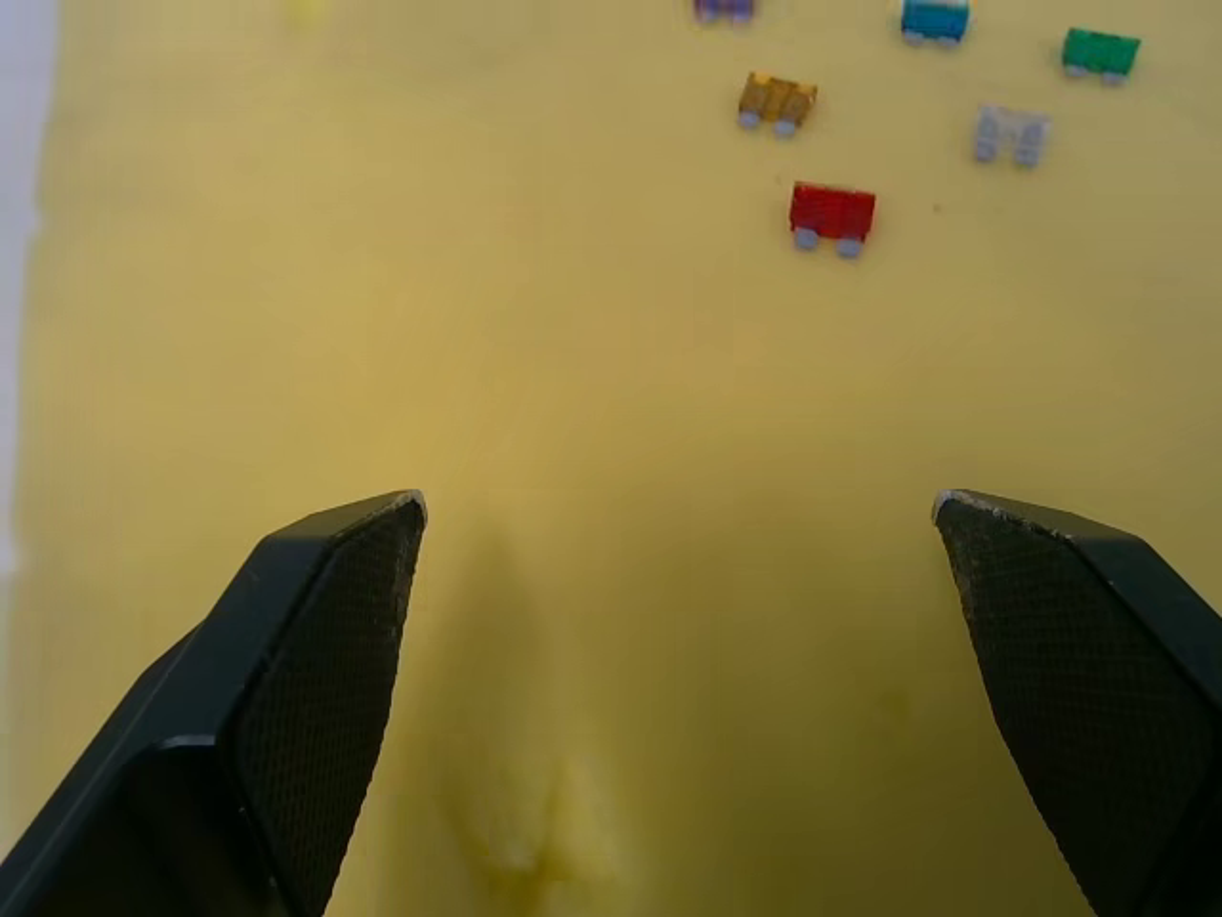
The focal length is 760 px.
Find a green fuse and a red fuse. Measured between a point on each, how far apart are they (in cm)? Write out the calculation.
Green fuse: pixel (1093, 52), depth ≈ 19.9 cm
Red fuse: pixel (825, 211), depth ≈ 16.5 cm
Gap in the image plane ≈ 9.9 cm
Depth gap = 19.9 - 16.5 = 3.4 cm
Total distance = √(gap in the image plane² + depth gap²) = √(9.9² + 3.4²) = 10.5 cm
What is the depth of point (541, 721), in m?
0.107
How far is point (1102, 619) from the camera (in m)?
0.068
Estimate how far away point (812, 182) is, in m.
0.178
